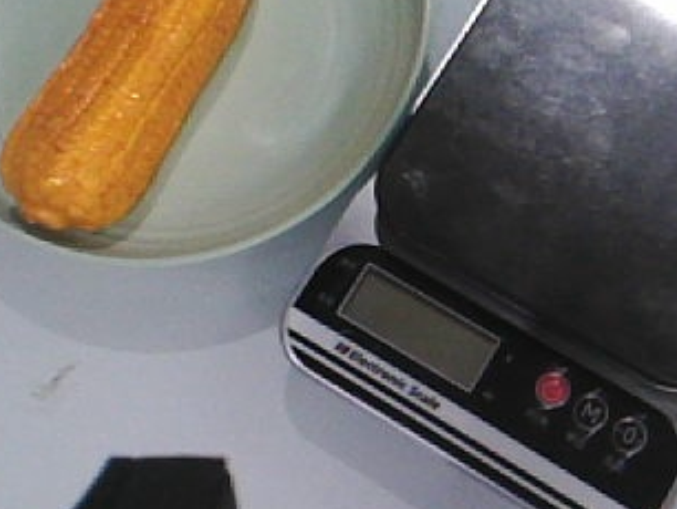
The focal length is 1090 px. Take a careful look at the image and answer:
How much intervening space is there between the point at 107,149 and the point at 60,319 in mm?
71

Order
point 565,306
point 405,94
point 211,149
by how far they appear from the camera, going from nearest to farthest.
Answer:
1. point 565,306
2. point 405,94
3. point 211,149

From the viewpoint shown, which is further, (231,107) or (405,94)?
(231,107)

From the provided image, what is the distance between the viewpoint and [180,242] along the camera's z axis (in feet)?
1.323

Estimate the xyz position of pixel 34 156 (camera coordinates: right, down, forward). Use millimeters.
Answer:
(-102, -34, 385)

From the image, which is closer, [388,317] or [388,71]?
[388,317]

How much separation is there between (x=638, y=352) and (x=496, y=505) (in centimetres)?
7.5

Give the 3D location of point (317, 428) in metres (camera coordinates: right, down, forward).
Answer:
(-0.007, 0.062, 0.391)

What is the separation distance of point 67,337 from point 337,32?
15.3 centimetres

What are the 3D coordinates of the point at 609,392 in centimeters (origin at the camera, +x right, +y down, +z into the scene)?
(9.0, 4.6, 35.5)

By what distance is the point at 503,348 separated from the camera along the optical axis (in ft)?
1.198

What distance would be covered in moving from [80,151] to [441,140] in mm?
123

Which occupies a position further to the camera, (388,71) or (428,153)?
(388,71)

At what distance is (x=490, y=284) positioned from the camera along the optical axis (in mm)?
361

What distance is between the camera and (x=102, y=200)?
1.281ft

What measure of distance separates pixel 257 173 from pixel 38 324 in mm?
97

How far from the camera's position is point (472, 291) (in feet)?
1.208

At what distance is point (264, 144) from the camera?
1.367 ft

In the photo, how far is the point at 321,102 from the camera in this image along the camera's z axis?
41.8cm

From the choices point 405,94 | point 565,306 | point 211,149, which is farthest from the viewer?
point 211,149

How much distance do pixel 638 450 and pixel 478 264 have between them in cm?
8.0

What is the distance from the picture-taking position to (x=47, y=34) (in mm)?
443

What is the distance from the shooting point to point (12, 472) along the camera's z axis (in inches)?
15.88
